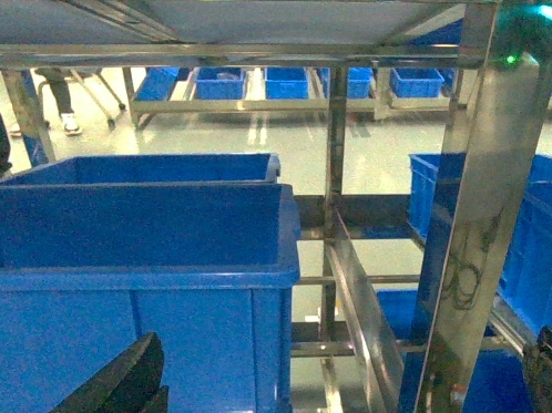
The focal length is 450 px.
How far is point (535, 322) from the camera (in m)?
0.57
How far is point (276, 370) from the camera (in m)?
0.42
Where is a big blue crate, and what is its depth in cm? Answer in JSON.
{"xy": [165, 167], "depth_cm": 99.4}
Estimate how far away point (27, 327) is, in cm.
38.3
